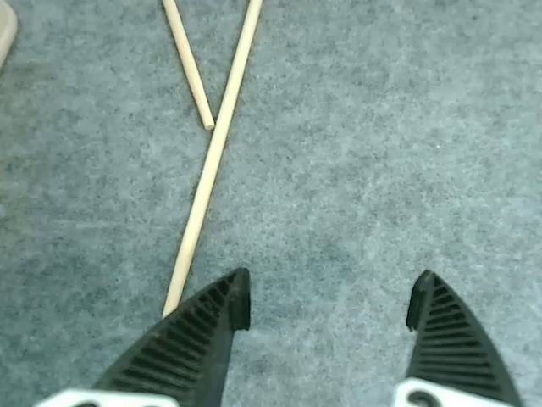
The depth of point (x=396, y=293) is 155 millimeters.
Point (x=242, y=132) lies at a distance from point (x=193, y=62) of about 45 millimeters.
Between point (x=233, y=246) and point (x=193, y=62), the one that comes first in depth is point (x=233, y=246).
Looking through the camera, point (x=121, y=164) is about 178 millimeters away.
